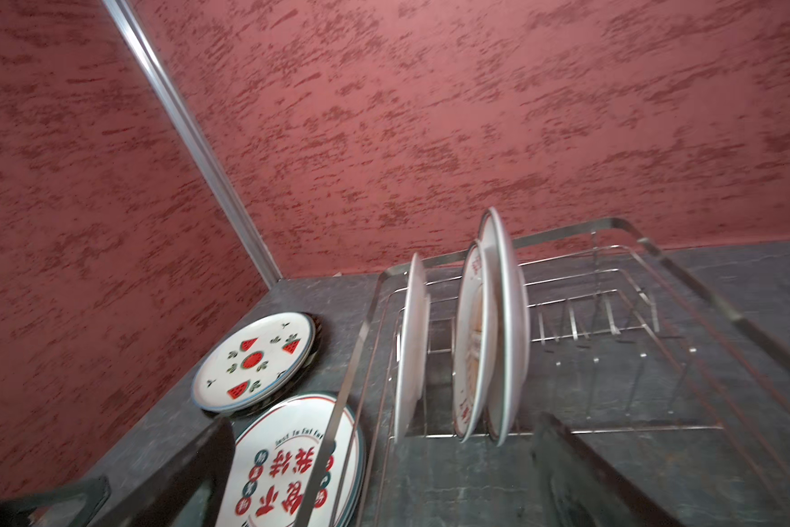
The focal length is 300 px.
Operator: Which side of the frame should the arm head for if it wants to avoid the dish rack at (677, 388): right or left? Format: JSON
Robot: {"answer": "left"}
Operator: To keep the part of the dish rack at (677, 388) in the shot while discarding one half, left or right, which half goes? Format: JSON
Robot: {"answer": "left"}
